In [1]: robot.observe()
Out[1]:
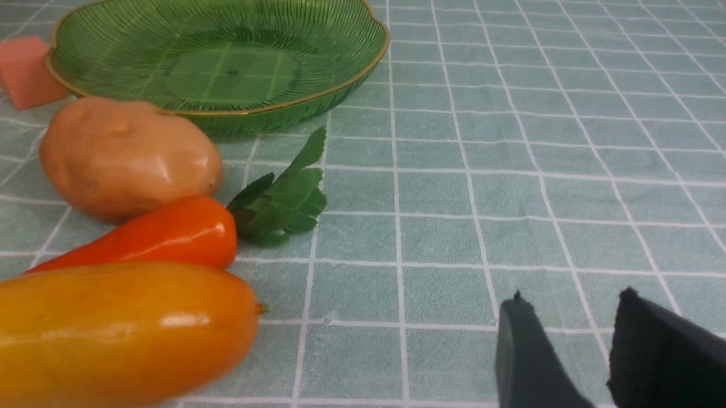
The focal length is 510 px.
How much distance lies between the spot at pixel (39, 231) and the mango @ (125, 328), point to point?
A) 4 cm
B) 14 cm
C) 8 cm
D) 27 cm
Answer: B
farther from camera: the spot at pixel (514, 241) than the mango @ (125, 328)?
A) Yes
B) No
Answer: A
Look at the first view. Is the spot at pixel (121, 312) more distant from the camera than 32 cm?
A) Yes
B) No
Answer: B
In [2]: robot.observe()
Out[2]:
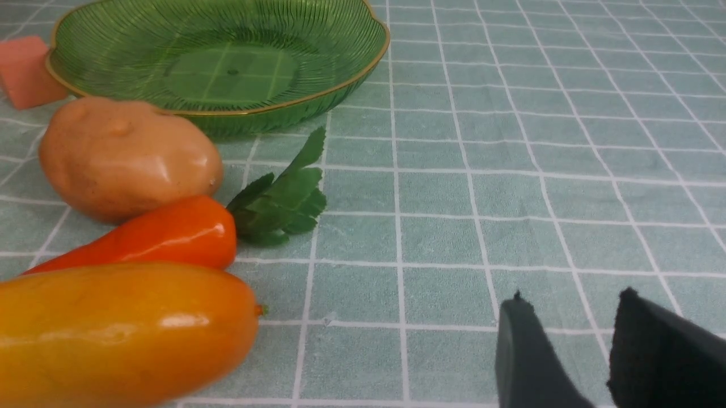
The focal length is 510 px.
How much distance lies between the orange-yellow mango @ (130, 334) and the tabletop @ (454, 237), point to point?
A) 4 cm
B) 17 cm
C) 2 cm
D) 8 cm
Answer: B
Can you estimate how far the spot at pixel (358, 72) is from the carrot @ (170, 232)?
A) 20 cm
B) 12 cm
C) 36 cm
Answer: A
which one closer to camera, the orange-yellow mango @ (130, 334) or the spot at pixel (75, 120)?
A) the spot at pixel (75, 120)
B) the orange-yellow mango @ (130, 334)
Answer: B
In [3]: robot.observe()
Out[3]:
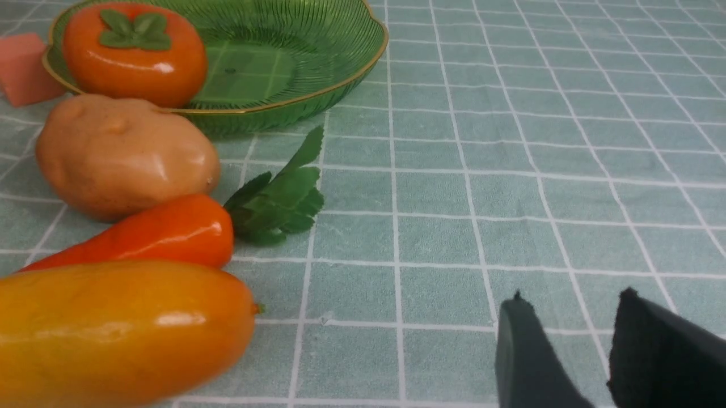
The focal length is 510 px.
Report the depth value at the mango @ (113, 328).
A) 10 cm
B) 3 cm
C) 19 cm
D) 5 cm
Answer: C
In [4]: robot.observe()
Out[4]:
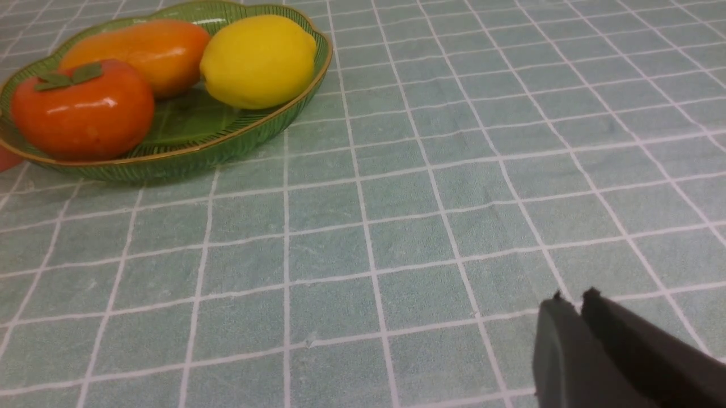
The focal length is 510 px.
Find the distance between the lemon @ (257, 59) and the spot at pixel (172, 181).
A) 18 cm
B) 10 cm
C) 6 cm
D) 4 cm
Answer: B
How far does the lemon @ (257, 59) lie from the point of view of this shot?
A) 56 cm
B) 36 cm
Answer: B
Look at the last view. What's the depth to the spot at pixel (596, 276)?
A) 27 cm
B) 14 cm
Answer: A
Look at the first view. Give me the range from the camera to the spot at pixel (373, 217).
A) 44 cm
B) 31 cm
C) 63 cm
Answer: B
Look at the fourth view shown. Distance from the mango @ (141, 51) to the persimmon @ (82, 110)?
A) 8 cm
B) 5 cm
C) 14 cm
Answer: A
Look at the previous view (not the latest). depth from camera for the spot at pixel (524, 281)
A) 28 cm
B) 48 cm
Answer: A
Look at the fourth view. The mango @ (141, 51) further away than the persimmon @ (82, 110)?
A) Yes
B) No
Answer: A
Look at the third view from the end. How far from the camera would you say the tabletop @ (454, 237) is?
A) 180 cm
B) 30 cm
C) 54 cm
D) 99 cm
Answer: B
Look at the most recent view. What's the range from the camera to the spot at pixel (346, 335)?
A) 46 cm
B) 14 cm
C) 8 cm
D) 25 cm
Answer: D
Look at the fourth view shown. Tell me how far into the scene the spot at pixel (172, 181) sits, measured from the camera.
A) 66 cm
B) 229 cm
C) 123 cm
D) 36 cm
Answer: D
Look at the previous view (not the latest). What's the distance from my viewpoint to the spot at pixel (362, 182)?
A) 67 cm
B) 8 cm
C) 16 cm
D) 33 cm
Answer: D
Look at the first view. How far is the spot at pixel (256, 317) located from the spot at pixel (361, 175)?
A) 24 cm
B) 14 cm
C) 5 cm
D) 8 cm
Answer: B
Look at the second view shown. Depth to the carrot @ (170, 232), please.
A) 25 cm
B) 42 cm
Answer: A
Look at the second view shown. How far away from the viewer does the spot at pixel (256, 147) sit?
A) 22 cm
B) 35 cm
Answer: B
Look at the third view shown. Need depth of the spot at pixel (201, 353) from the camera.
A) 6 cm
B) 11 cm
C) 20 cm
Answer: C
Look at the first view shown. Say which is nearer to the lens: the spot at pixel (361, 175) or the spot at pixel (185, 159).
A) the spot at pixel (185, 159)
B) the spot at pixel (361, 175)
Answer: A
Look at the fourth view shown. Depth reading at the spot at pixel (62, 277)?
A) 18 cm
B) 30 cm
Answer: B
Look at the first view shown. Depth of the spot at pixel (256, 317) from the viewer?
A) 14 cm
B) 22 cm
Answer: B
